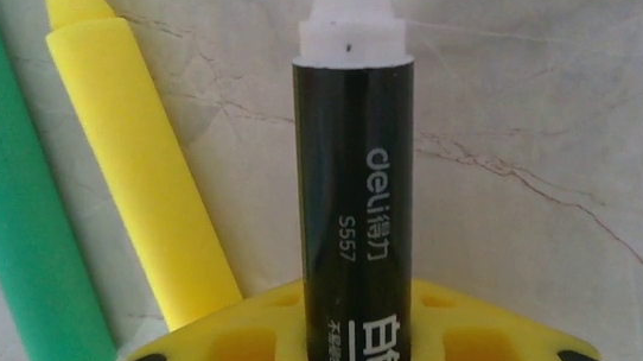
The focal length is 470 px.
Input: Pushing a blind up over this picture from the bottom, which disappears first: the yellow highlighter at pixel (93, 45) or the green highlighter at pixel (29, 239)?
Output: The green highlighter
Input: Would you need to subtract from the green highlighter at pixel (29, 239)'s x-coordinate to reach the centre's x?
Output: No
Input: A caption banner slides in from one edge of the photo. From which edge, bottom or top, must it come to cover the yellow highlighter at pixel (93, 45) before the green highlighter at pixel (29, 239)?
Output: Top
